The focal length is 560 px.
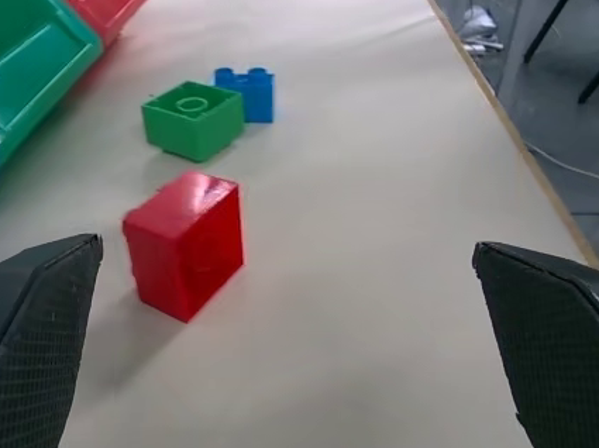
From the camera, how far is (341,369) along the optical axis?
0.150m

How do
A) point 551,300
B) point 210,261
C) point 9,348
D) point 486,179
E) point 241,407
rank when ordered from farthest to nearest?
point 486,179
point 210,261
point 241,407
point 551,300
point 9,348

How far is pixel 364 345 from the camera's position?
156 millimetres

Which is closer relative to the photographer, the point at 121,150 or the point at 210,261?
the point at 210,261

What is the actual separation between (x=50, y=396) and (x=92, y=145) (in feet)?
0.667

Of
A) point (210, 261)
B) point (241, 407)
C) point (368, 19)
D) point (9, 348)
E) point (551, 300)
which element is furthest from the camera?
point (368, 19)

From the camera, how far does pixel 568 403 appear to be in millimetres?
77

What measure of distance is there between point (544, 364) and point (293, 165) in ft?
0.549

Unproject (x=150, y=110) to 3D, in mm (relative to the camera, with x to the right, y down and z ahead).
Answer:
(-66, -50, 241)

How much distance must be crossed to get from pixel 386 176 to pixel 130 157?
4.48 inches

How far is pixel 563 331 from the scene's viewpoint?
0.079 m

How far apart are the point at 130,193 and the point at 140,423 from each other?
111mm

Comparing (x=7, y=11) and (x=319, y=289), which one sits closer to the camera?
(x=319, y=289)

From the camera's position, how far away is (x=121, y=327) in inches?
6.42

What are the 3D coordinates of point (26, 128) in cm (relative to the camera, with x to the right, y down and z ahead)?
(-10.8, -3.8, 20.9)

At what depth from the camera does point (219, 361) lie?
153 millimetres

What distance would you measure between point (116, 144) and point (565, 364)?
0.224 meters

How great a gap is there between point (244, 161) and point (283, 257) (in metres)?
0.071

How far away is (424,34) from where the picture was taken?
0.367m

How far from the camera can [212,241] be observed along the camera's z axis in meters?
0.164

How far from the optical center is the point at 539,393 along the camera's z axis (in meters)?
0.084

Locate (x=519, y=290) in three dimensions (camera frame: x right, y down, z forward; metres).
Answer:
(0.034, 0.010, 0.090)

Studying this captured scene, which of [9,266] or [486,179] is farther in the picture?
[486,179]
